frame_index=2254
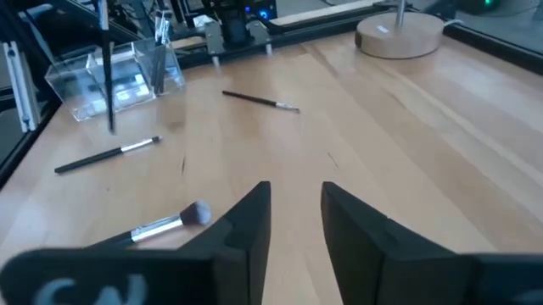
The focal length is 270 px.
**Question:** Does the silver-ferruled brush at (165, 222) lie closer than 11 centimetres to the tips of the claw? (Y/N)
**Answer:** N

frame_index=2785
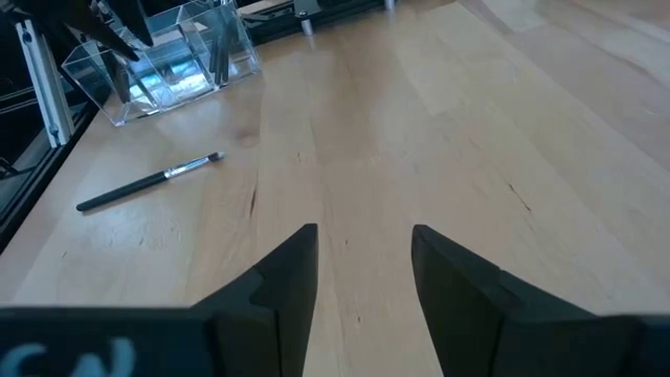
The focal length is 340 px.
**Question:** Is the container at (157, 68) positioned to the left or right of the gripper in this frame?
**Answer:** Left

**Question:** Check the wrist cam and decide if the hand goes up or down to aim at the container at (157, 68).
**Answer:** Up

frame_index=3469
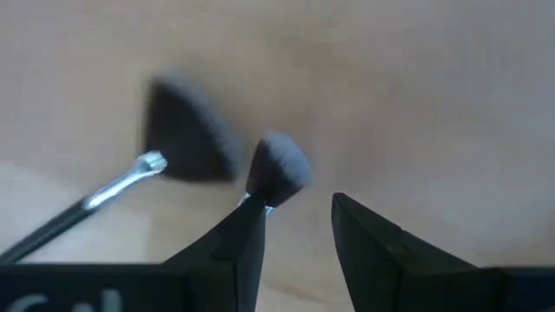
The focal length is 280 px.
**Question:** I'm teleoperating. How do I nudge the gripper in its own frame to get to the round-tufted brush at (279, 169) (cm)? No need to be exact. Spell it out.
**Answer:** One centimetre left, one centimetre up, one centimetre forward

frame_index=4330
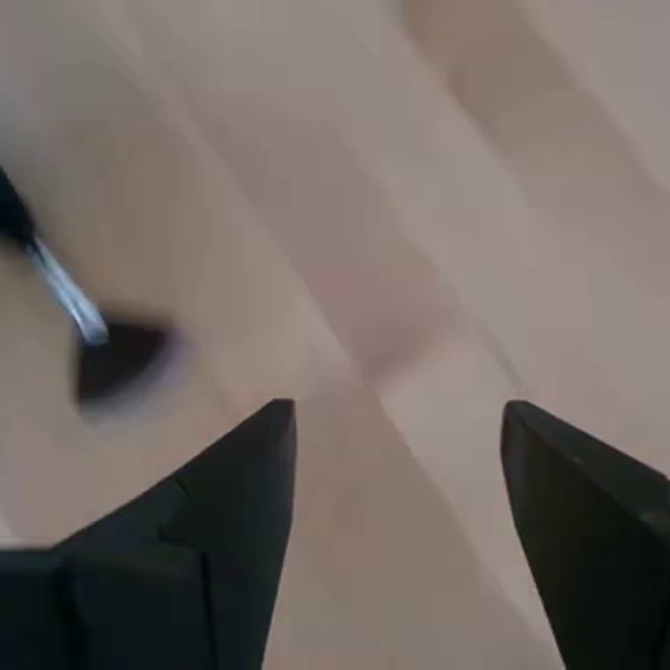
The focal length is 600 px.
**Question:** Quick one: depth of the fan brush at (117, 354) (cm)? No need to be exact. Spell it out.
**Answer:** Twenty-three centimetres

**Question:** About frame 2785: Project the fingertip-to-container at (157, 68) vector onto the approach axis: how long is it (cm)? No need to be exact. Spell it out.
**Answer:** Twenty-nine centimetres

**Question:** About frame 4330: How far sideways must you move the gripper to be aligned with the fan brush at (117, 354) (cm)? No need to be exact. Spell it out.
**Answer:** Ten centimetres left

